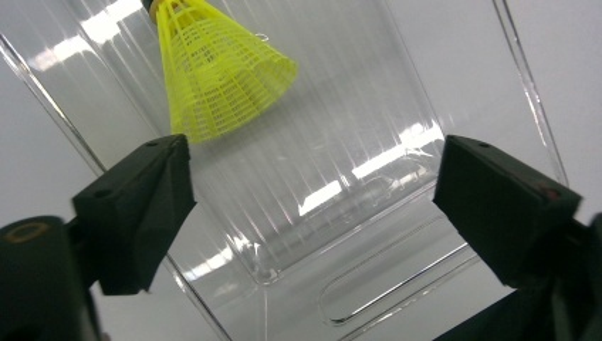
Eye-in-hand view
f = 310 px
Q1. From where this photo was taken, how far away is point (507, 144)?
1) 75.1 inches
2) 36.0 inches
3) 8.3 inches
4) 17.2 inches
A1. 3

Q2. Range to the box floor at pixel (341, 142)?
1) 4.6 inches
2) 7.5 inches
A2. 2

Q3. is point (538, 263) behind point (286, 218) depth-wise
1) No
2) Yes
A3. 1

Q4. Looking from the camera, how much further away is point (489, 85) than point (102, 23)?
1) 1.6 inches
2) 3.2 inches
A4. 1

